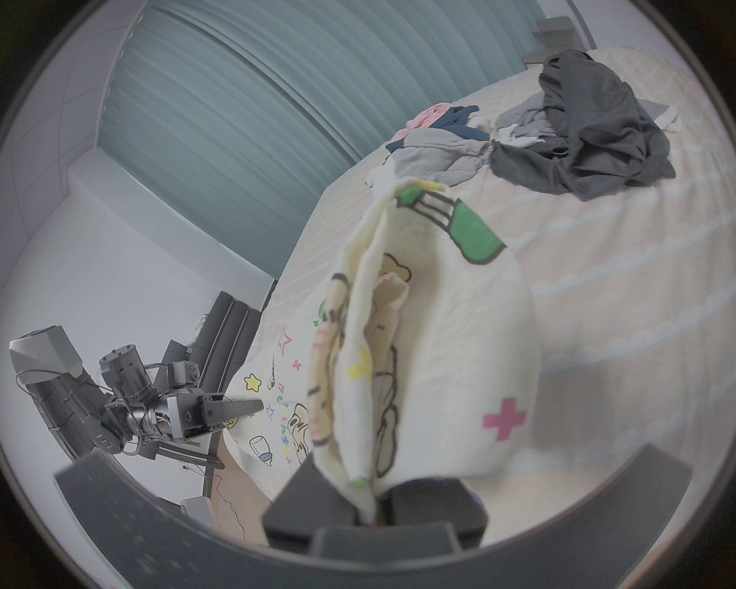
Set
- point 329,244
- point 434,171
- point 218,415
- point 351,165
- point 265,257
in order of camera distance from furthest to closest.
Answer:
point 265,257, point 351,165, point 329,244, point 434,171, point 218,415

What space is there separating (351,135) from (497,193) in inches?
49.45

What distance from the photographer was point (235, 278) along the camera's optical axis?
189.0cm

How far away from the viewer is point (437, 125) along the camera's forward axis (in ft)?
1.090

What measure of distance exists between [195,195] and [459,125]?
7.124ft

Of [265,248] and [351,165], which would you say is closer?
[351,165]

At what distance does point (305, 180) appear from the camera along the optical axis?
4.527 ft

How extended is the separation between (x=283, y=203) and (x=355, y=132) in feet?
2.782

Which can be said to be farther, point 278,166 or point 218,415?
point 278,166

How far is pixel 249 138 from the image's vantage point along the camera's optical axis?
1081 millimetres

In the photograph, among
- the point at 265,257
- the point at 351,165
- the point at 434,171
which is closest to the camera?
the point at 434,171

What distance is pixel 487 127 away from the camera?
31.8cm

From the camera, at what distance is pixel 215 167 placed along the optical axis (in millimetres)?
1209

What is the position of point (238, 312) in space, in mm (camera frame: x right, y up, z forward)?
(-1331, -183, 1826)

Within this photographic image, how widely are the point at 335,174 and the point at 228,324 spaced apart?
1688 mm

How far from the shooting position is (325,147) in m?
1.171

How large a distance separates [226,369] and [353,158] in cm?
205.0

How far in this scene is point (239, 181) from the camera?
1.346m

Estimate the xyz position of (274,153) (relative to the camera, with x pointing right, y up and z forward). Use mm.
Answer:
(-692, 1044, 1195)

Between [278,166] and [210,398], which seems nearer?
[210,398]

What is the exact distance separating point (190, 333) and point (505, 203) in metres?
2.294

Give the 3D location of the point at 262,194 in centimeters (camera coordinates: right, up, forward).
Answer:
(-90.5, 85.4, 147.0)

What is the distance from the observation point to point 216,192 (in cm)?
138.5
